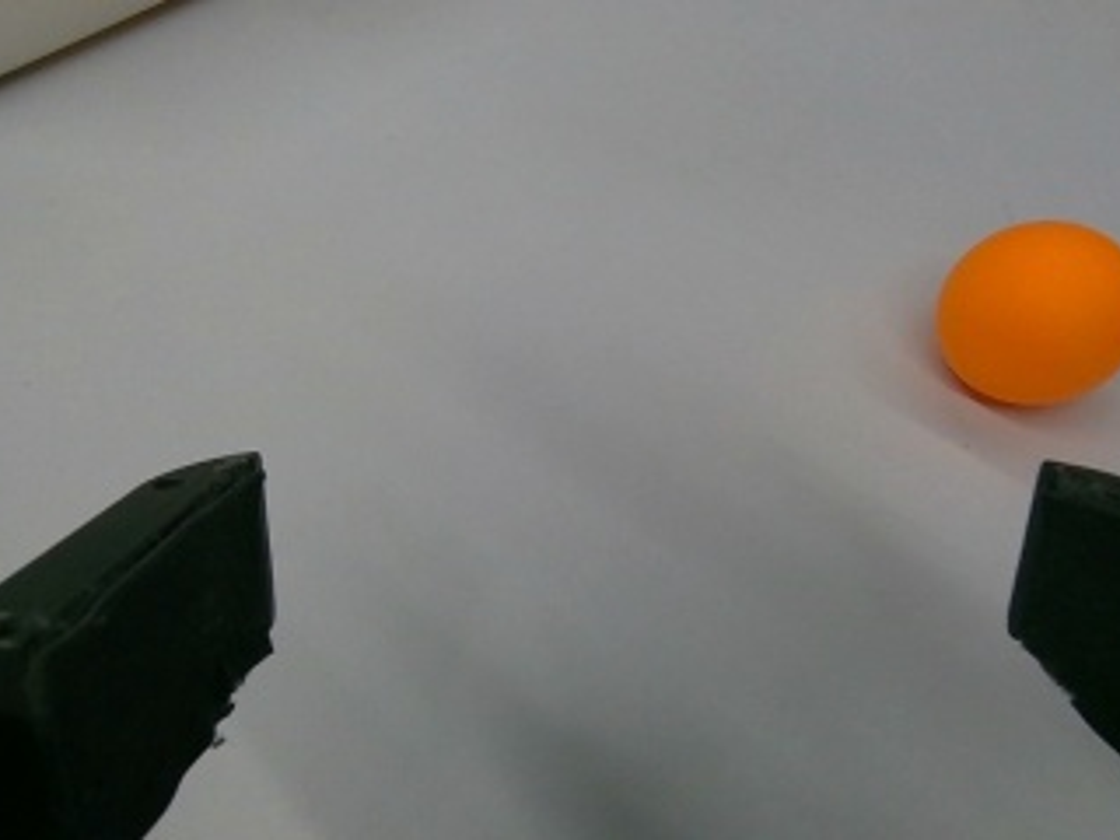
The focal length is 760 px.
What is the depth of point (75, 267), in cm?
21.5
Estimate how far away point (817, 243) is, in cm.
20.7
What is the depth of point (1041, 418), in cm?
17.2
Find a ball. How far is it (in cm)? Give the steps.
Location: (1041, 313)
Edges: (1043, 222), (1043, 407)
Apparent size = 407 - 222 = 185 px
Physical size ~ 4.0 cm
Depth = focal length * physical size / apparent size = 760 * 4.0 / 185 = 16.4 cm
